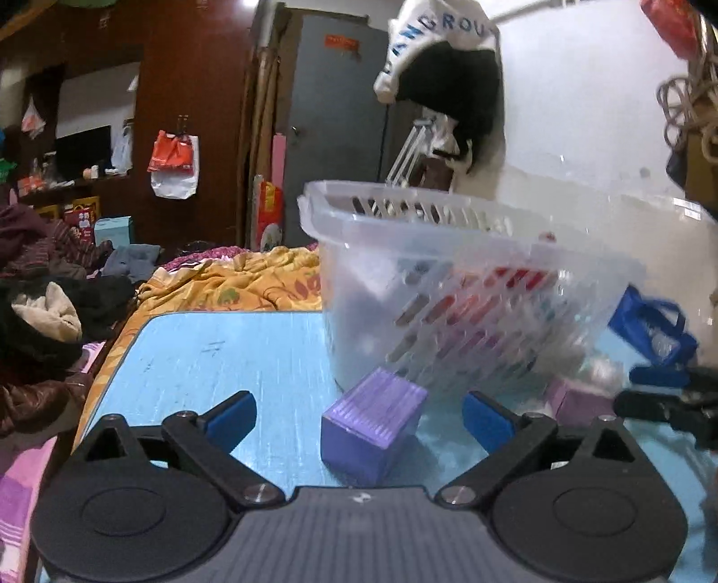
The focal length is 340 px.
Of the surface at <447, 369> and the surface at <149, 338>, the more remote from the camera is the surface at <149, 338>.
Relative to the camera, the surface at <315, 495> sits at a depth of 5.8 cm.
The surface at <407, 294> has a depth from the camera of 18.3 cm.
The vector from the surface at <408, 155> to the surface at <149, 338> has a length of 177.2 cm.
The z-distance from the camera to the surface at <376, 110> is 226.0 cm.
Measured from the camera, the surface at <336, 129> sits behind the surface at <408, 155> by 56.0 cm.
